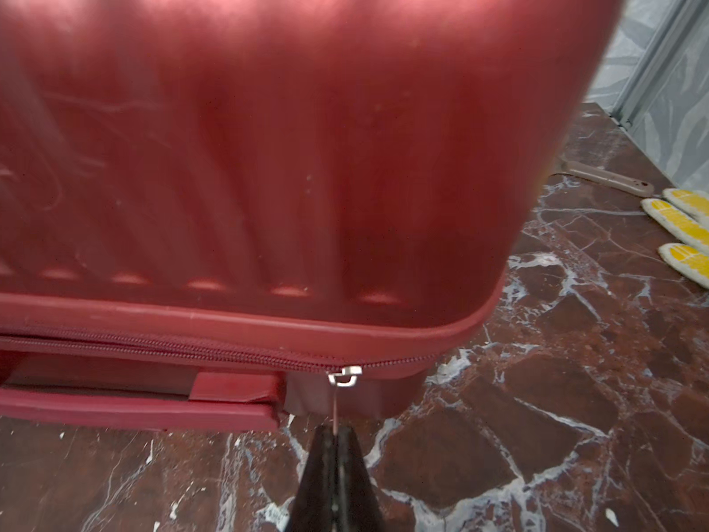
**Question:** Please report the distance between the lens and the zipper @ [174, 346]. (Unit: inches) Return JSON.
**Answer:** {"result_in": 3.6}

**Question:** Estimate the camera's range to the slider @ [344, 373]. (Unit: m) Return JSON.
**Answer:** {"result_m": 0.110}

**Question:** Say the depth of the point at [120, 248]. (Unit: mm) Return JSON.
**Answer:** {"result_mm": 70}

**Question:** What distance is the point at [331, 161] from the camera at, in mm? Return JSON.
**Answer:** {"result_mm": 58}

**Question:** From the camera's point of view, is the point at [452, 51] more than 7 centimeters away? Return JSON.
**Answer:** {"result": false}

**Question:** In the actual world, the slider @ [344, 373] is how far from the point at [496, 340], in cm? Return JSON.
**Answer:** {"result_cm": 20.0}

